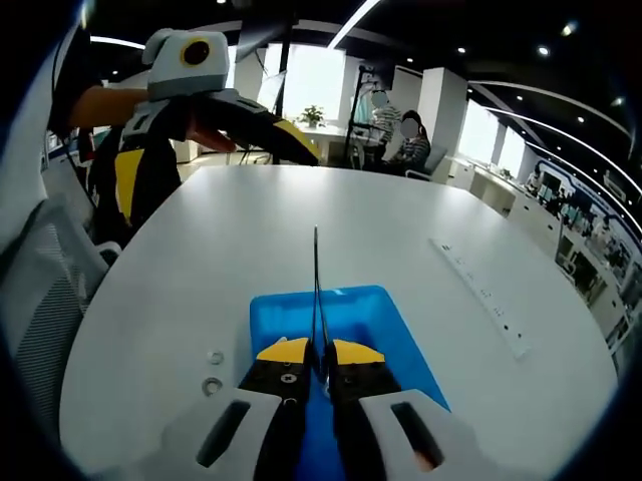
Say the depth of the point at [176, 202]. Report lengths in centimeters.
39.2 centimeters.
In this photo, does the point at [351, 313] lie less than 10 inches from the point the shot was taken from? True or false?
True.
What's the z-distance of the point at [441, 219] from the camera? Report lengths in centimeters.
48.2 centimeters.
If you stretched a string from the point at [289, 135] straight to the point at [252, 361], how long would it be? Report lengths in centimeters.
19.3 centimeters.
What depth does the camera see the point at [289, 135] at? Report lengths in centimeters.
14.5 centimeters.
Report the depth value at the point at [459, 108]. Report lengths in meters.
2.911 meters.
